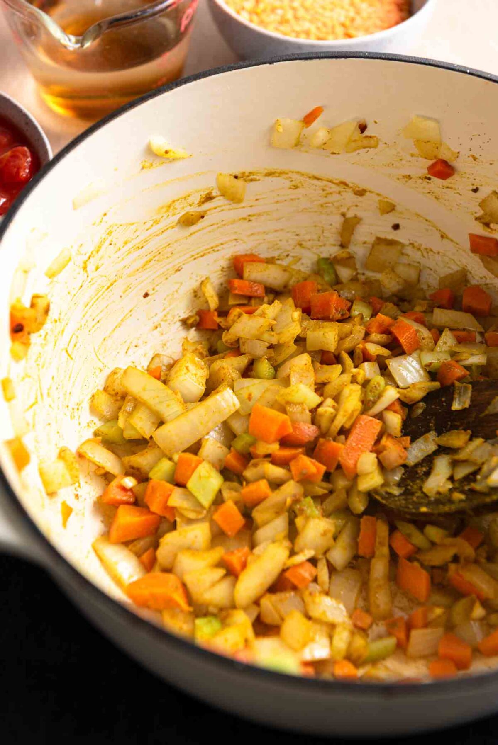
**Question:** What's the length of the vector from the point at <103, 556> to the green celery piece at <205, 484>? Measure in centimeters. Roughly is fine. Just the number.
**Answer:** 4

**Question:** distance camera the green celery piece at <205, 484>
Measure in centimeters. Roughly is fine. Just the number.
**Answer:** 36

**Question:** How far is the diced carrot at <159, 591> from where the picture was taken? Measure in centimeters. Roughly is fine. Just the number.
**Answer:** 33

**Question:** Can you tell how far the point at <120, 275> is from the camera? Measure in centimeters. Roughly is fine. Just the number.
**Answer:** 39

